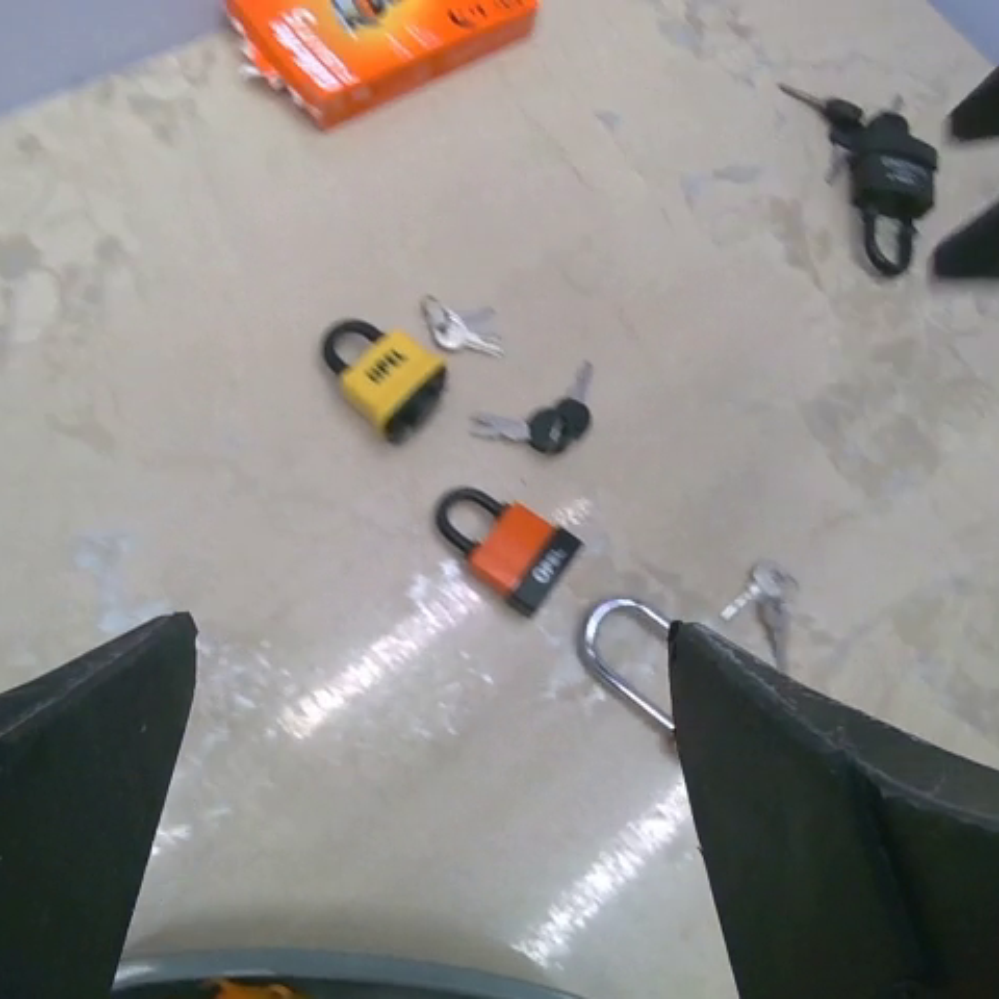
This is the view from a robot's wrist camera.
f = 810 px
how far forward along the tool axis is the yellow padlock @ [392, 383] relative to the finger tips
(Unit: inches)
9.3 inches from the fingertips.
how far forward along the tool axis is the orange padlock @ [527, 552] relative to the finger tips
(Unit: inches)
6.6 inches from the fingertips.
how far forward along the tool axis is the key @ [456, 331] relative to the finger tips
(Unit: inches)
11.6 inches from the fingertips.
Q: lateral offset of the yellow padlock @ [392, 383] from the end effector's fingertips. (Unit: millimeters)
Best guess: 31 millimeters left.
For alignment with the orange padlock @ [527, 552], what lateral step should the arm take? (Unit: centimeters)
Best guess: 3.6 centimeters right.
